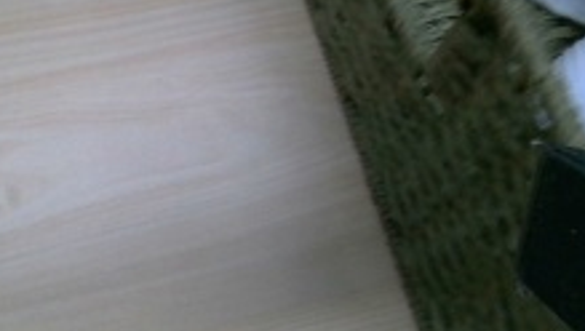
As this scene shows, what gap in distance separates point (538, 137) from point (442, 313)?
0.090m

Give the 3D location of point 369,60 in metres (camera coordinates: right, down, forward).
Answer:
(0.028, -0.039, 0.224)

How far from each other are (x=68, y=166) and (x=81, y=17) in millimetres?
76

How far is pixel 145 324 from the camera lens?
220mm

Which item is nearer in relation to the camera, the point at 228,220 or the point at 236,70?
the point at 228,220

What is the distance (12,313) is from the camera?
0.701 feet

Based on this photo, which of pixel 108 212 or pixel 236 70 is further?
pixel 236 70

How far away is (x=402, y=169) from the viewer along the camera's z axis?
21.8cm

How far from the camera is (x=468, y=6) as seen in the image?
156 mm

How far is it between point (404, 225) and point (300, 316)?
53 mm

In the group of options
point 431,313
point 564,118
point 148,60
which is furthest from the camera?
point 148,60

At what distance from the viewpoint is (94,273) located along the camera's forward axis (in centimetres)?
22.4

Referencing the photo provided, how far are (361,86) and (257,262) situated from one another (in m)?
0.081

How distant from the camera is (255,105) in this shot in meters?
0.259

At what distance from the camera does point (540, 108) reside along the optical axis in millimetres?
139

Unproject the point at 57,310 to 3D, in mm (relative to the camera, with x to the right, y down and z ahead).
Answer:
(-92, 58, 217)

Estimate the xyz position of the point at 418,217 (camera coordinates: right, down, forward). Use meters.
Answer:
(0.043, 0.018, 0.213)

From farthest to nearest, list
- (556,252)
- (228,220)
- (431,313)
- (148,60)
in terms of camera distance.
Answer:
(148,60), (228,220), (431,313), (556,252)

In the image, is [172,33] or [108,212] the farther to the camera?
[172,33]

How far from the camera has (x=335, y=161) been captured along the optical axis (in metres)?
0.254

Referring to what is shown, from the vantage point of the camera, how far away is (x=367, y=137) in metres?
0.242

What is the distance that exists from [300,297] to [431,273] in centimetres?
5.1
